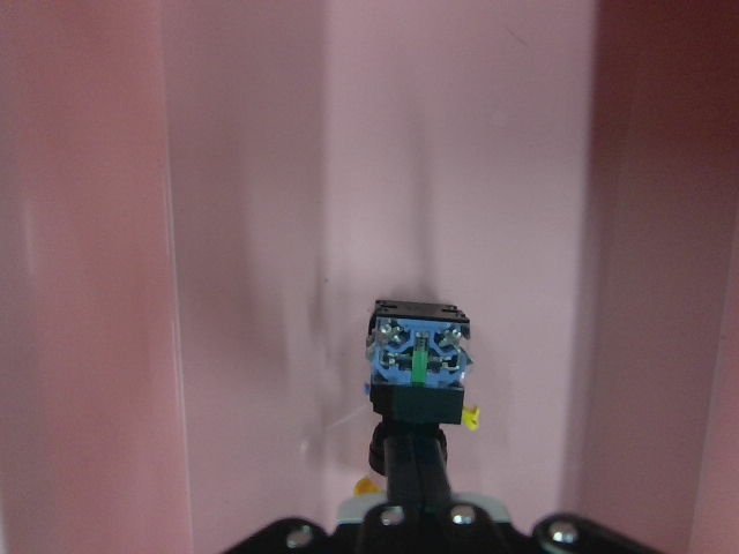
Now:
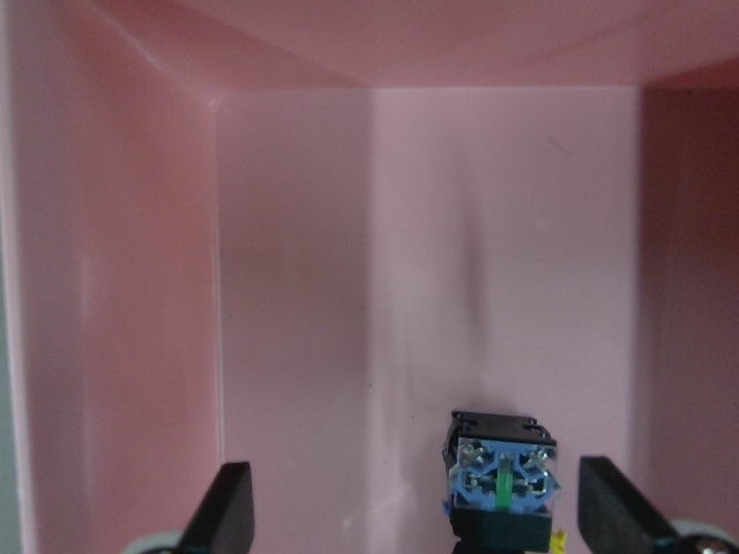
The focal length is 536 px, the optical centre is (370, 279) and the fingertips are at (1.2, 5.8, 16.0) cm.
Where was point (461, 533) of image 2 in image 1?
[380, 410]
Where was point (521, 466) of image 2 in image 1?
[436, 344]
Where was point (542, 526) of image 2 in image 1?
[455, 400]
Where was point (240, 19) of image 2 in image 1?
out of view
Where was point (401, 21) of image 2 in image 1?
out of view
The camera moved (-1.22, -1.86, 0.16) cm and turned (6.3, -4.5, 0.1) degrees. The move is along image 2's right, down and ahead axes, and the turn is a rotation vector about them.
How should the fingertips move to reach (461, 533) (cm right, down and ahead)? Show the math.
In image 1: (380, 410)
Lens distortion: small
Without the rotation = (380, 410) rotated by (-6.3, 4.5, -0.1) degrees = (424, 475)
Parallax in y = 475 - 533 = -58 px
Pixels from centre = 475 - 279 = 196 px
Depth = (focal length × move down - pixels from centre × move ahead) / parallax = (536 × (-1.86) - 196 × 0.16) / (-58) = (-996.96 - 31.36) / (-58) = -1028.32 / (-58) = 17.7 cm
Right of the camera = (x - centre x) × depth / focal length = (461 - 370) × 17.7 / 536 = 3.0 cm
Down from the camera = (y - centre y) × depth / focal length = (533 - 279) × 17.7 / 536 = 8.4 cm
Offset = (right, down, depth) - fingertips = (3.0, 8.4, 17.7) - (1.2, 5.8, 16.0) = (1.8, 2.6, 1.7) cm
Between the fingers? no
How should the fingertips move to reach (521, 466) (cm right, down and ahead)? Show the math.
In image 1: (436, 344)
Lens distortion: small
Without the rotation = (436, 344) rotated by (-6.3, 4.5, -0.1) degrees = (481, 406)
Parallax in y = 406 - 466 = -60 px
Pixels from centre = 406 - 279 = 127 px
Depth = (focal length × move down - pixels from centre × move ahead) / parallax = (536 × (-1.86) - 127 × 0.16) / (-60) = (-996.96 - 20.32) / (-60) = -1017.28 / (-60) = 17.0 cm
Right of the camera = (x - centre x) × depth / focal length = (521 - 370) × 17.0 / 536 = 4.8 cm
Down from the camera = (y - centre y) × depth / focal length = (466 - 279) × 17.0 / 536 = 5.9 cm
Offset = (right, down, depth) - fingertips = (4.8, 5.9, 17.0) - (1.2, 5.8, 16.0) = (3.6, 0.1, 1.0) cm
Between the fingers? maybe
